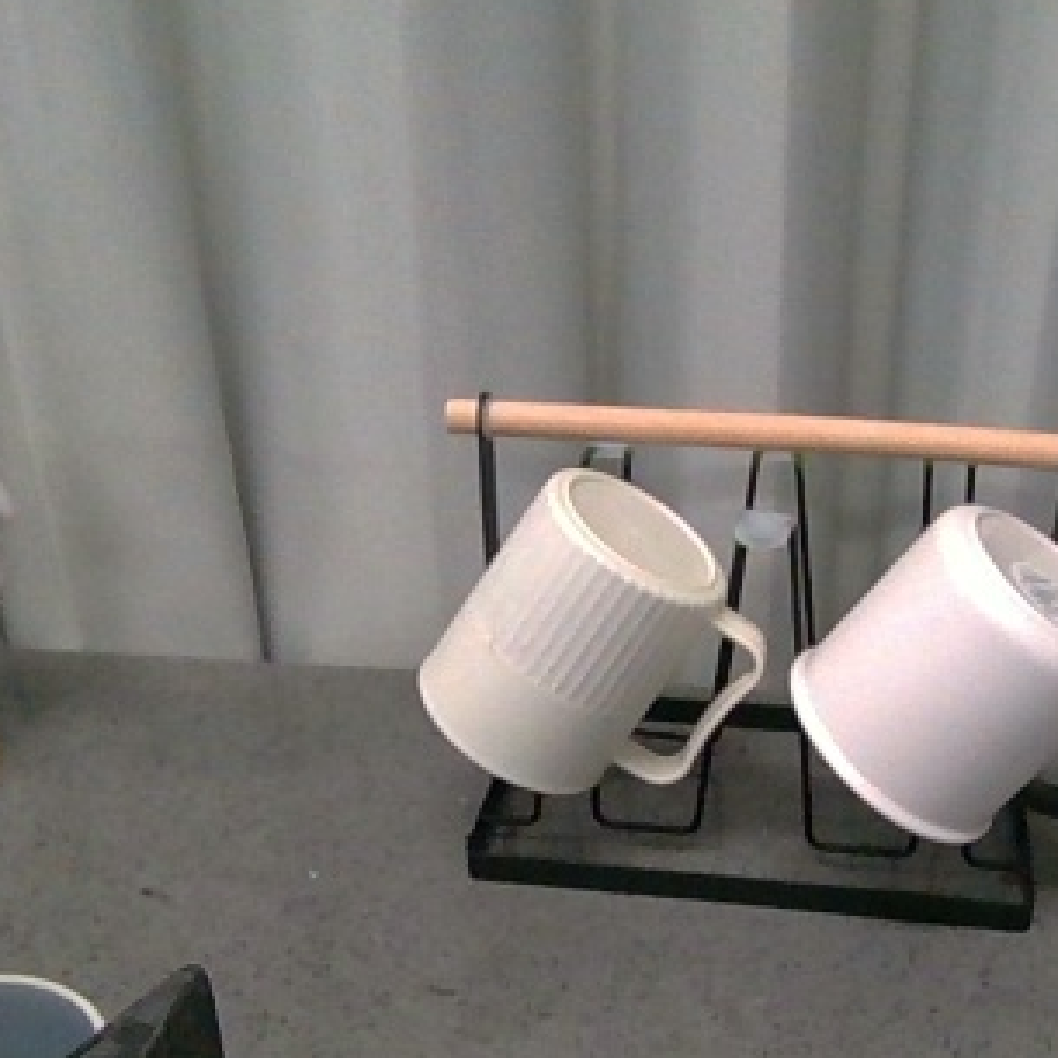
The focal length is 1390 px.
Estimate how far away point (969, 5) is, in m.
0.562
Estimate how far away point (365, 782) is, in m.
0.619
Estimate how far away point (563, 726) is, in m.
0.497
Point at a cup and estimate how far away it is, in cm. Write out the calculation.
Position in the image: (594, 605)
Edges: (516, 782), (688, 526)
Span in pixels = sqrt((688 - 516)^2 + (782 - 526)^2) = 308 px
Actual span: about 11.3 cm
Distance from the camera = focal length * actual span / span in pixels = 1390 * 11.3 / 308 = 51.0 cm
